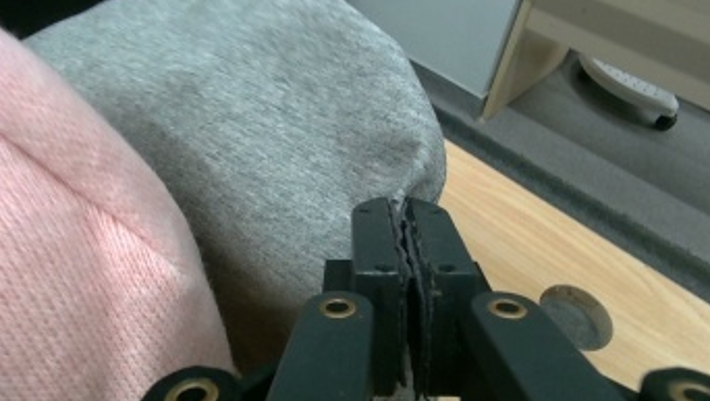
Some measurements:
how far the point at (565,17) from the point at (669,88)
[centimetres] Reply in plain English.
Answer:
The segment joining the point at (565,17) and the point at (669,88) has a length of 31.2 centimetres.
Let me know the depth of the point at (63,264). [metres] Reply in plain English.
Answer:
The estimated depth of the point at (63,264) from the camera is 0.084 metres.
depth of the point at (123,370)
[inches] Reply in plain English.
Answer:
Relative to the camera, the point at (123,370) sits at a depth of 3.5 inches.
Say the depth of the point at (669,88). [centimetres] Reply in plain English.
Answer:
The point at (669,88) sits 109.2 centimetres from the camera.
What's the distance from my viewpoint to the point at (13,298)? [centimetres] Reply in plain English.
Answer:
The range from the camera to the point at (13,298) is 7.8 centimetres.
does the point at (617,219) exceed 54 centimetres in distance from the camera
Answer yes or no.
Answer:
yes
